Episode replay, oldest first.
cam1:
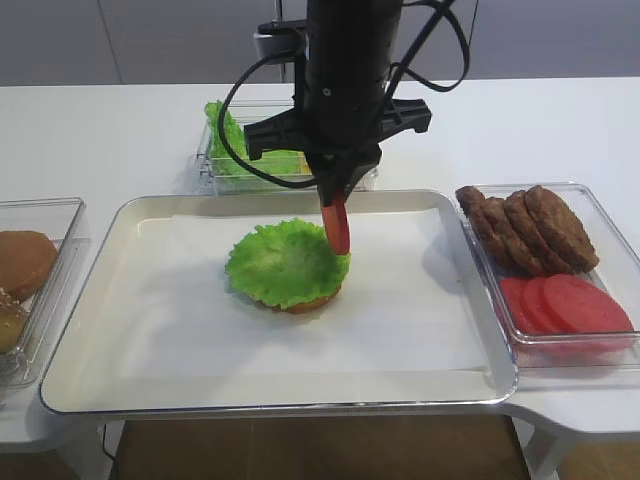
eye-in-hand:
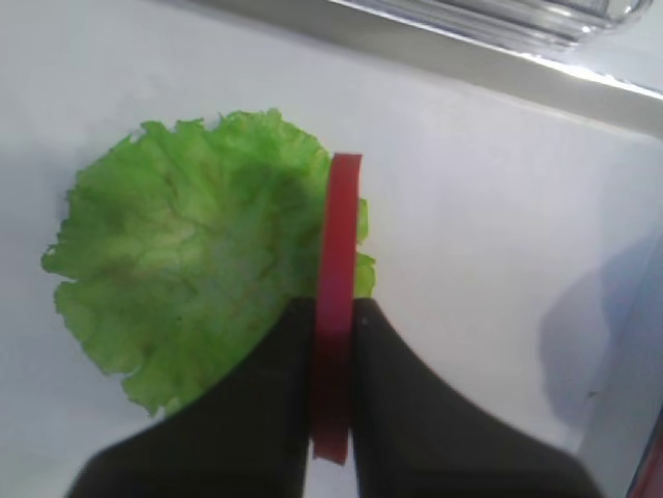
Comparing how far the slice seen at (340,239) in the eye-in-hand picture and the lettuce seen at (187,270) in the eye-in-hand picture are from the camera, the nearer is the slice.
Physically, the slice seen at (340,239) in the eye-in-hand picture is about 7 cm in length.
